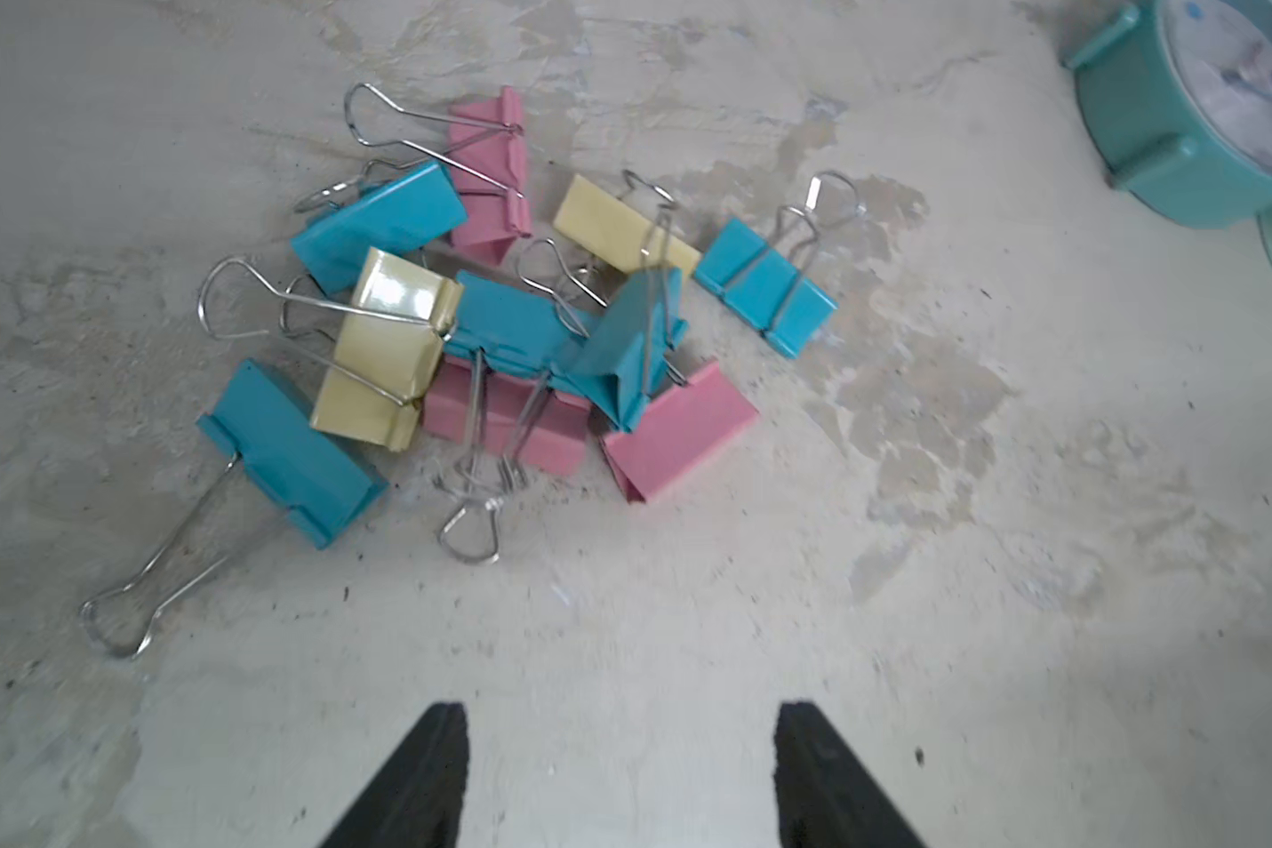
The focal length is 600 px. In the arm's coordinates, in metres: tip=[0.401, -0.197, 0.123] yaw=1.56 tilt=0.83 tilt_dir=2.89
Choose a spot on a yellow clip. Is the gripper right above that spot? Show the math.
Yellow clip: at (391, 351)
Spot straight below the gripper: (549, 670)
Gap right in the picture ≈ -0.054 m
Gap up in the picture ≈ 0.086 m
Picture right, in the arm's axes = (cos(yaw), sin(yaw)) = (cos(1.56), sin(1.56)) = (0.011, 1.000)
Picture up, in the arm's axes = (-sin(yaw), cos(yaw)) = (-1.000, 0.011)
Move = gap right × picture right + gap up × picture up = -0.054 × (0.011, 1.000) + 0.086 × (-1.000, 0.011) = (-0.087, -0.053) m
Goal = tip + move = (0.401, -0.197) + (-0.087, -0.053) = (0.314, -0.250) m
Length of the move = √((-0.087)² + (-0.053)²) = 0.102 m
Lined up (within 0.02 m)? 0.102 ≥ 0.02, so no
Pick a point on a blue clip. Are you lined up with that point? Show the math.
Blue clip: at (415, 206)
Spot straight below the gripper: (549, 670)
Gap right in the picture ≈ -0.051 m
Gap up in the picture ≈ 0.132 m
Picture right, in the arm's axes = (cos(yaw), sin(yaw)) = (cos(1.56), sin(1.56)) = (0.011, 1.000)
Picture up, in the arm's axes = (-sin(yaw), cos(yaw)) = (-1.000, 0.011)
Move = gap right × picture right + gap up × picture up = -0.051 × (0.011, 1.000) + 0.132 × (-1.000, 0.011) = (-0.133, -0.050) m
Goal = tip + move = (0.401, -0.197) + (-0.133, -0.050) = (0.268, -0.247) m
Length of the move = √((-0.133)² + (-0.050)²) = 0.142 m
Lined up (within 0.02 m)? 0.142 ≥ 0.02, so no
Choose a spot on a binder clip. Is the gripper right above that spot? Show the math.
Binder clip: at (296, 462)
Spot straight below the gripper: (549, 670)
Gap right in the picture ≈ -0.078 m
Gap up in the picture ≈ 0.055 m
Picture right, in the arm's axes = (cos(yaw), sin(yaw)) = (cos(1.56), sin(1.56)) = (0.011, 1.000)
Picture up, in the arm's axes = (-sin(yaw), cos(yaw)) = (-1.000, 0.011)
Move = gap right × picture right + gap up × picture up = -0.078 × (0.011, 1.000) + 0.055 × (-1.000, 0.011) = (-0.056, -0.077) m
Goal = tip + move = (0.401, -0.197) + (-0.056, -0.077) = (0.345, -0.274) m
Length of the move = √((-0.056)² + (-0.077)²) = 0.095 m
Lined up (within 0.02 m)? 0.095 ≥ 0.02, so no
